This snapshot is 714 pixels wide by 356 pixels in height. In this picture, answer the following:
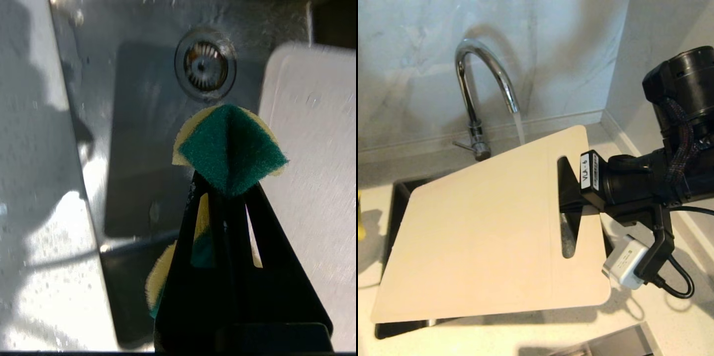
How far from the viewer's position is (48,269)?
10.45 inches

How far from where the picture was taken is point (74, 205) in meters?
0.27

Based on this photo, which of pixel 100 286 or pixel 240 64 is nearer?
pixel 100 286

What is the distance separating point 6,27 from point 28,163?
10.1 cm

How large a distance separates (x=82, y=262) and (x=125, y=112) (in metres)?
0.29

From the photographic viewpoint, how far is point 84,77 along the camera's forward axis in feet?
1.56

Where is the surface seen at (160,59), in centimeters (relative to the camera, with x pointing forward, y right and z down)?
(52.2, -2.8, -19.2)

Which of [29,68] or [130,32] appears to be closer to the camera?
[29,68]

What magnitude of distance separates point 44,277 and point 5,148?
0.10m

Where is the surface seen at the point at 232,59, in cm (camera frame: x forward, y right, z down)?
(57.8, 9.9, -21.4)

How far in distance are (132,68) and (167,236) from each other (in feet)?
0.90

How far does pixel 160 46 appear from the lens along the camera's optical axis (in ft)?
1.70

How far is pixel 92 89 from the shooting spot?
482mm

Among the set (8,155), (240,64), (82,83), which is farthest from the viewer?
(240,64)

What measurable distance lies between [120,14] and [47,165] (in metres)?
0.32

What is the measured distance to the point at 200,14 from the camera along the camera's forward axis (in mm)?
540

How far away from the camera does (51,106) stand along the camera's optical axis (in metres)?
0.26

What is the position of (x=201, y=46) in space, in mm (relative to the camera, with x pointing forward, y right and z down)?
(550, 40, -225)

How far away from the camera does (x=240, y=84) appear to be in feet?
1.94

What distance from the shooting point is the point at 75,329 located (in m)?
0.28

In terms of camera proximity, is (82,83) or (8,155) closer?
(8,155)

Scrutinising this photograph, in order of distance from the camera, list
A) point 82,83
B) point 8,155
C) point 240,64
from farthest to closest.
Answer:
point 240,64 > point 82,83 > point 8,155

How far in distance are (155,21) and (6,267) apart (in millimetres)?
419
